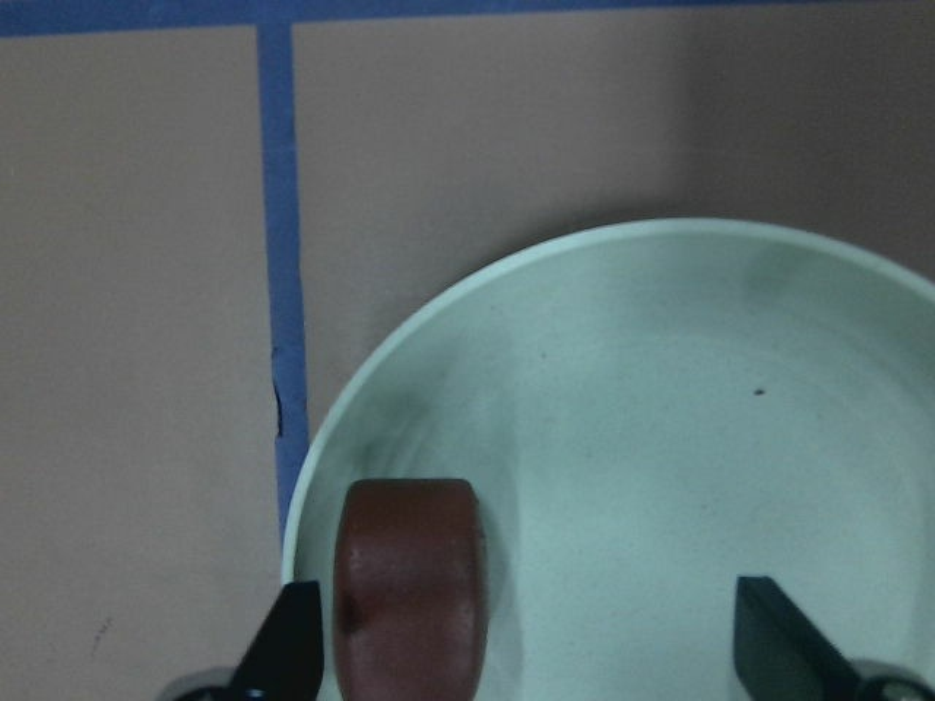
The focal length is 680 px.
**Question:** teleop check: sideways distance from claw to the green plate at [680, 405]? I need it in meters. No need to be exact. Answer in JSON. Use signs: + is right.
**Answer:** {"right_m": 0.04}

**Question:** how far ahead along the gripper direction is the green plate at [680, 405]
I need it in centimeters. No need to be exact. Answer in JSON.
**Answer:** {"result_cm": 2}

